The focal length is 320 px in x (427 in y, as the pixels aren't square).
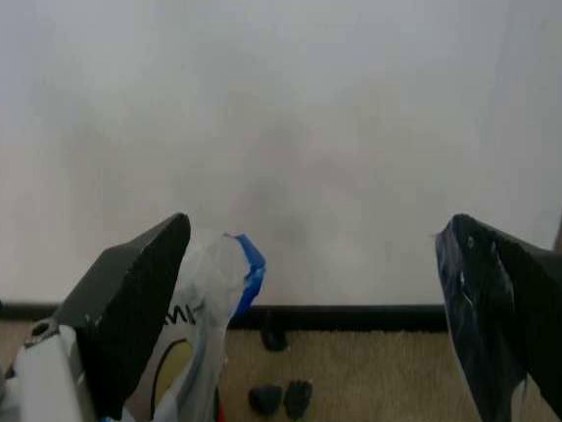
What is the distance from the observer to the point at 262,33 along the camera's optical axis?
1.476ft

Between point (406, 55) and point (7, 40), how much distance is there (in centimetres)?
62.9

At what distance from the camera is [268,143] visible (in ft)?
1.697

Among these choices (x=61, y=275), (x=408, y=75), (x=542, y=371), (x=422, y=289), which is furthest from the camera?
(x=61, y=275)

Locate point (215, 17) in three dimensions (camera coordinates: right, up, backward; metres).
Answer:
(-0.092, 0.205, -0.453)

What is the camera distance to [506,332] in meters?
0.091

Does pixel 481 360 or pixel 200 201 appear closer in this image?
pixel 481 360

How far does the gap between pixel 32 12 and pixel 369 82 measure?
1.715 ft

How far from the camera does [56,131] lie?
23.12 inches

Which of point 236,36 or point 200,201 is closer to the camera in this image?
point 236,36

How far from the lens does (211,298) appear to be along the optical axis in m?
0.397

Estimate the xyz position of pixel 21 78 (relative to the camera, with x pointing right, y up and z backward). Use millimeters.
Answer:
(-448, 171, -555)

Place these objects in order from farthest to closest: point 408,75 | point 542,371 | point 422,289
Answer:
point 422,289
point 408,75
point 542,371

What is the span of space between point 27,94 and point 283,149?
45.8cm

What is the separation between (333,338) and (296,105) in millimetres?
364

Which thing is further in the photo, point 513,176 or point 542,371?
point 513,176

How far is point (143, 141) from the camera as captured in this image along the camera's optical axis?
561 millimetres

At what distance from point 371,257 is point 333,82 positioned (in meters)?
0.246

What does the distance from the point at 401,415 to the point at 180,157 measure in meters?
0.501

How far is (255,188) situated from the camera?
55.7 cm

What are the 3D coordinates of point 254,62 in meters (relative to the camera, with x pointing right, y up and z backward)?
(-0.039, 0.163, -0.468)

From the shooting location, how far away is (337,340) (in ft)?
2.095

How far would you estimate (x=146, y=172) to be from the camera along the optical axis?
588mm
